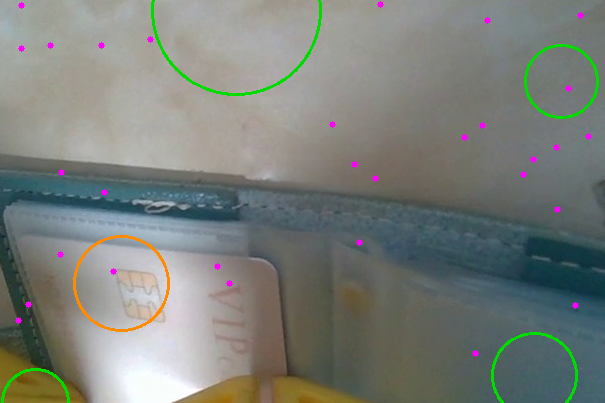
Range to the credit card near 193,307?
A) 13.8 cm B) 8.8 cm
B)

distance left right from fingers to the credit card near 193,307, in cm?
Left: 1.3 cm

